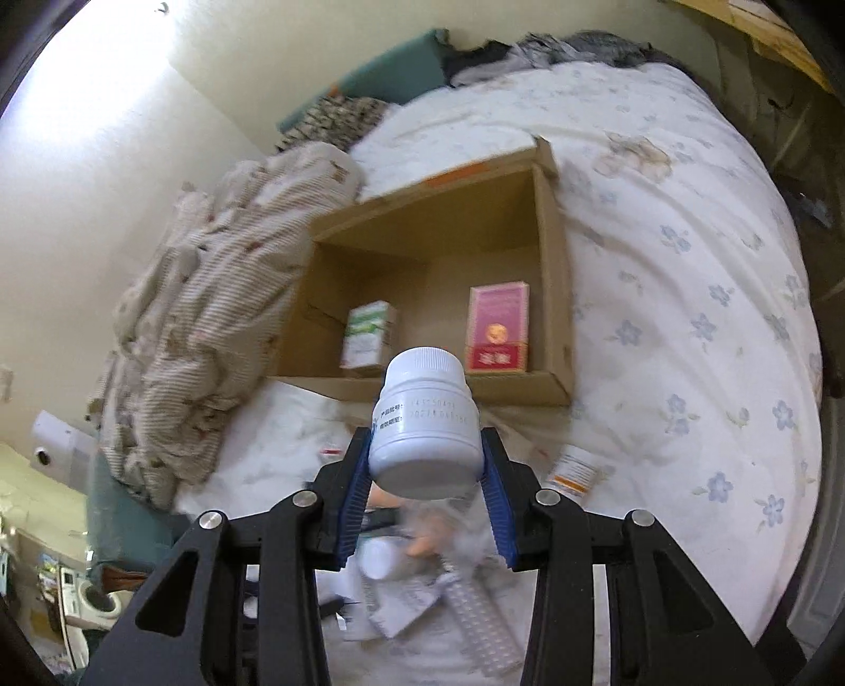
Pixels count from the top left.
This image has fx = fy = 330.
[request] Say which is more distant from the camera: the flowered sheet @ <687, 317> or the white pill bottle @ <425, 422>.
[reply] The flowered sheet.
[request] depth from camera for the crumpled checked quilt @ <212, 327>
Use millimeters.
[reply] 417 millimeters.
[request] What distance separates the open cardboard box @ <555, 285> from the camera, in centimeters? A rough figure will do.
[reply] 21 centimeters.
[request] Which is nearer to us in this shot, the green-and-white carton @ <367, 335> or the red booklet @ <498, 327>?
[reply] The red booklet.
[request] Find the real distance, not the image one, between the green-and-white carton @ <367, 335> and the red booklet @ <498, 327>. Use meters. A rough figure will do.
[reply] 0.15 meters.
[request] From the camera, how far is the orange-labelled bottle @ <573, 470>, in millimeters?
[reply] 201 millimeters.
